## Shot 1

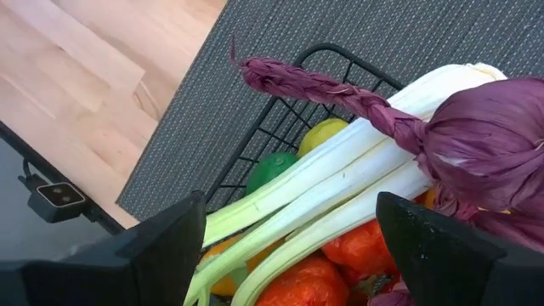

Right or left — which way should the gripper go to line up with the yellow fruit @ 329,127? right
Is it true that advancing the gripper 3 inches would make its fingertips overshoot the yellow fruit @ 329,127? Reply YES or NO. NO
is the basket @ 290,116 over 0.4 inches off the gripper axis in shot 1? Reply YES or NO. YES
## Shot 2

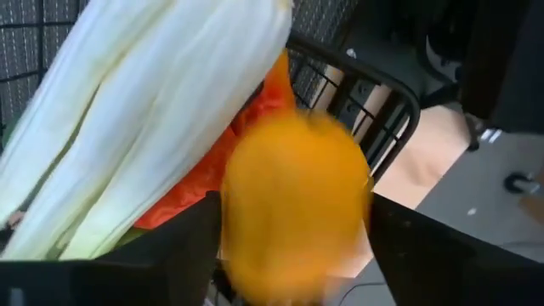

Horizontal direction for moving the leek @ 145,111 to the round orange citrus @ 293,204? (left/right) right
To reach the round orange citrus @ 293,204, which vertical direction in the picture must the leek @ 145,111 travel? down
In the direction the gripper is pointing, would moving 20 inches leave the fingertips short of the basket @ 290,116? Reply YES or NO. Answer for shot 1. NO
